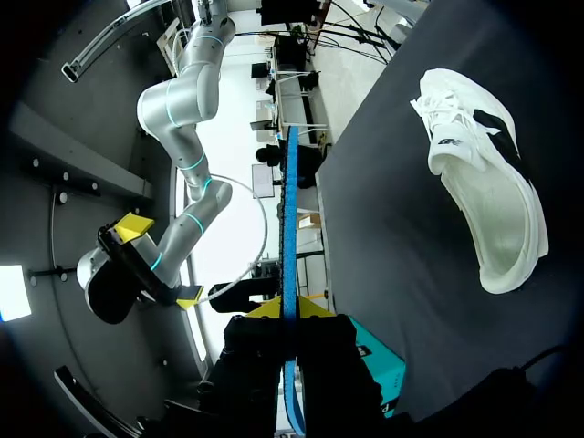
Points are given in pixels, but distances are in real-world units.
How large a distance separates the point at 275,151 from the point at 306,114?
201.0 centimetres

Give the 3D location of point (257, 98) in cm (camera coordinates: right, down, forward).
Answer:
(-69.0, -266.0, 341.8)

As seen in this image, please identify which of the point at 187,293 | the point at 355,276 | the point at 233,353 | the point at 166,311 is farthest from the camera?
the point at 166,311

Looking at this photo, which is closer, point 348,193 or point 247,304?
point 348,193

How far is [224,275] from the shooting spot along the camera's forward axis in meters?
3.08

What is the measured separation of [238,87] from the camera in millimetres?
3394

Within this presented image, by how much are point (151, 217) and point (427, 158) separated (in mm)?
3463

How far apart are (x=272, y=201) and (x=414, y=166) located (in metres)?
3.00

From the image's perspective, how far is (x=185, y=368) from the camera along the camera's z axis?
244.8cm

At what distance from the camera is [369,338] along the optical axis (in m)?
0.47

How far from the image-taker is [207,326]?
2.99 meters

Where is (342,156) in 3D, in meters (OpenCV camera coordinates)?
(0.186, -0.240, 0.641)

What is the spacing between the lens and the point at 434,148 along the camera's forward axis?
112mm

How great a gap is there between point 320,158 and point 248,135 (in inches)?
65.45

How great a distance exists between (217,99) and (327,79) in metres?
2.93

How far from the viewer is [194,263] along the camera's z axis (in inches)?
120.07

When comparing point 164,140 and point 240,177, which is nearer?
point 164,140

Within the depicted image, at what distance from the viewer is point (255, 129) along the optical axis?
3013 mm

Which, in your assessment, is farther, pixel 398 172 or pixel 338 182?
pixel 338 182

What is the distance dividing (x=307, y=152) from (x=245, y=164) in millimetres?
1364

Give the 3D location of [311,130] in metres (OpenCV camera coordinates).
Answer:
(0.357, -1.577, 2.964)

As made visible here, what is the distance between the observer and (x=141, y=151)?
2.53m

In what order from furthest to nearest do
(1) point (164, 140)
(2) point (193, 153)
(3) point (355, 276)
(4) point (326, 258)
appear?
(4) point (326, 258) → (3) point (355, 276) → (2) point (193, 153) → (1) point (164, 140)
